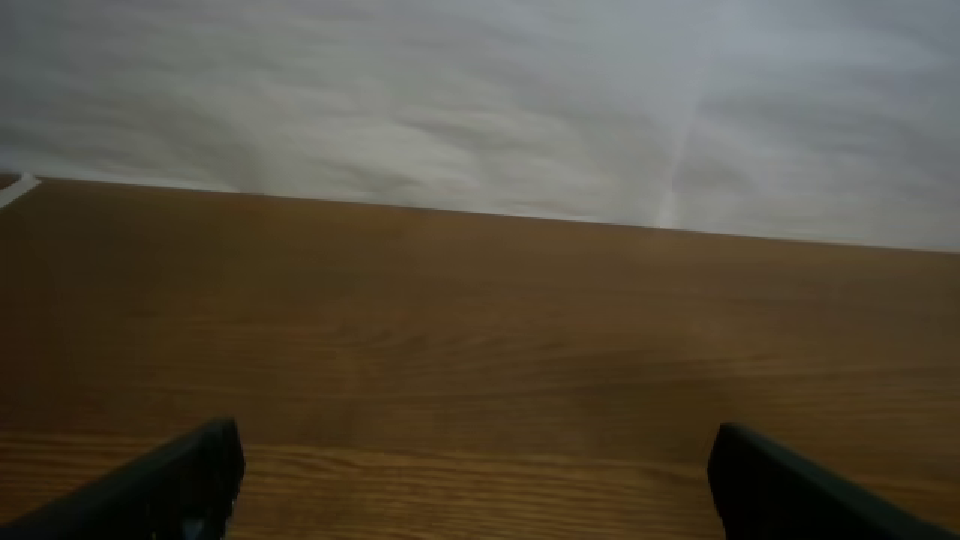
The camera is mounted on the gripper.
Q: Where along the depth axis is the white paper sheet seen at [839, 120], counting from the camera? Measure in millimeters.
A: 588 millimetres
